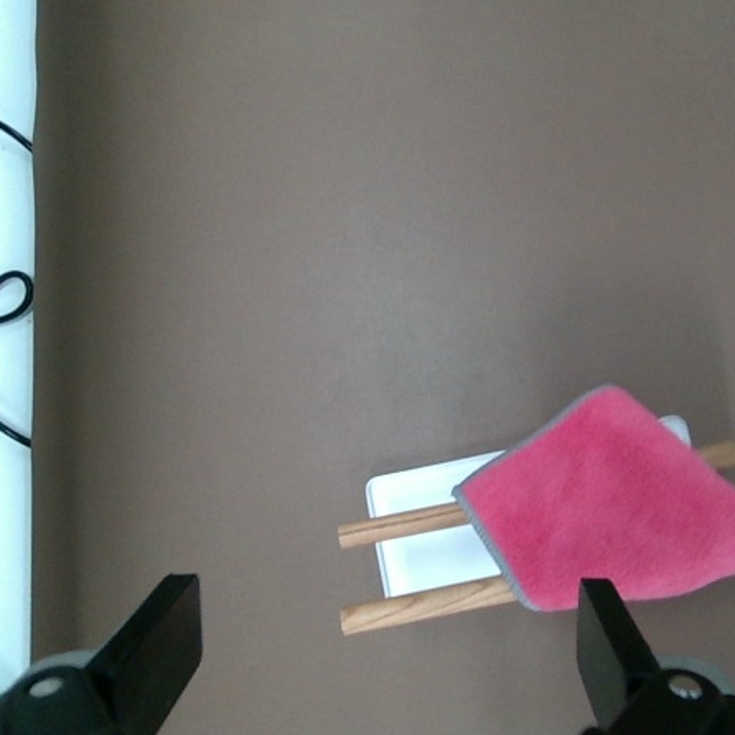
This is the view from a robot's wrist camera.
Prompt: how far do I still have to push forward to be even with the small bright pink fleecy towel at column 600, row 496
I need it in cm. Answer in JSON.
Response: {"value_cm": 18.1}

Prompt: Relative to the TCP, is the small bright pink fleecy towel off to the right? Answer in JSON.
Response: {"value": true}

